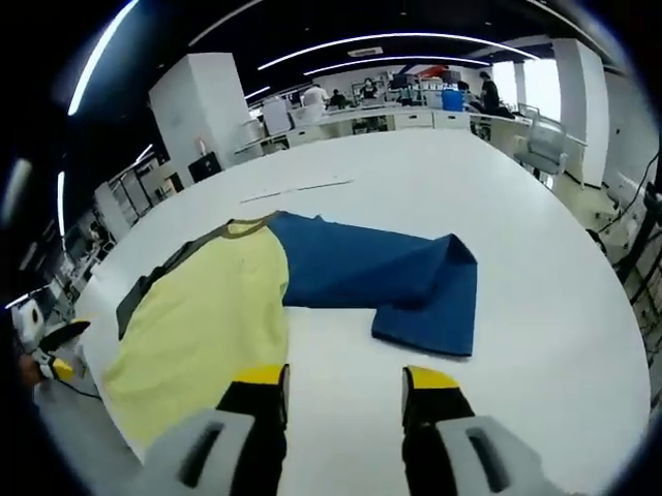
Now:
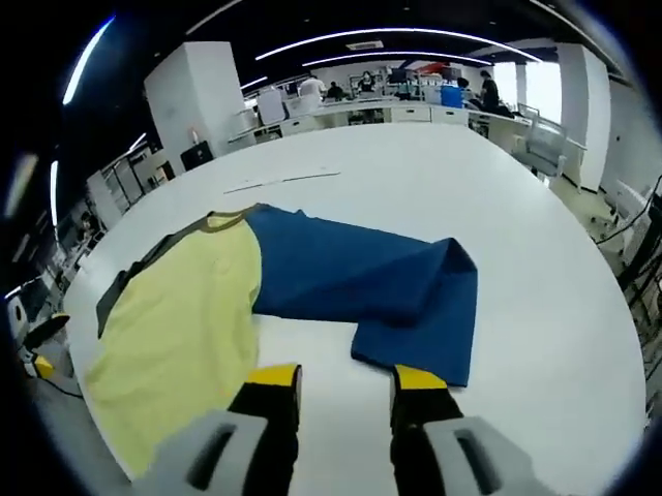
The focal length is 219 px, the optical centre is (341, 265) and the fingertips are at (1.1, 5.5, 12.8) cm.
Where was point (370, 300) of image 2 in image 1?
[386, 288]
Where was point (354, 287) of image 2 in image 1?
[371, 279]
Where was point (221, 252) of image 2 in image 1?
[247, 255]
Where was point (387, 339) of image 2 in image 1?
[401, 320]
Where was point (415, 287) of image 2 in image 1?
[422, 277]
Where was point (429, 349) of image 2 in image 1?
[437, 328]
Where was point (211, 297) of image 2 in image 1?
[240, 294]
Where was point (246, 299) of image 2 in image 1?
[276, 293]
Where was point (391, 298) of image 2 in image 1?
[403, 286]
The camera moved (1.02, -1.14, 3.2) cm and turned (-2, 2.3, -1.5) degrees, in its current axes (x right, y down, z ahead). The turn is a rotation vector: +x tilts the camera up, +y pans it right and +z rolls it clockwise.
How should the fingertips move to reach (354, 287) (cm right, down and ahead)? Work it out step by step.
Match in image 1: (371, 279)
Lens distortion: small
Corrected for the turn = (371, 279) rotated by (2, -2.3, 1.5) degrees = (362, 272)
Parallax in y = 272 - 287 = -15 px
Pixels from centre = 272 - 265 = 7 px
Depth = (focal length × move down - pixels from centre × move ahead) / parallax = (219 × (-1.14) - 7 × 3.2) / (-15) = (-249.66 - 22.4) / (-15) = -272.06 / (-15) = 18.1 cm
Right of the camera = (x - centre x) × depth / focal length = (354 - 341) × 18.1 / 219 = 1.1 cm
Down from the camera = (y - centre y) × depth / focal length = (287 - 265) × 18.1 / 219 = 1.8 cm
Offset = (right, down, depth) - fingertips = (1.1, 1.8, 18.1) - (1.1, 5.5, 12.8) = (0.0, -3.7, 5.3) cm
If I closed now, would that point be between the fingertips? no
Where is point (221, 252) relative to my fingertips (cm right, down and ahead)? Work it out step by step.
Match in image 1: (247, 255)
Lens distortion: too large to triangulate
Depth ≈ 26.4 cm
Right of the camera ≈ -16.2 cm
Down from the camera ≈ -1.8 cm
Offset = (right, down, depth) - fingertips = (-16.2, -1.8, 26.4) - (1.1, 5.5, 12.8) = (-17.3, -7.3, 13.6) cm
If I closed now, would that point be between the fingertips? no
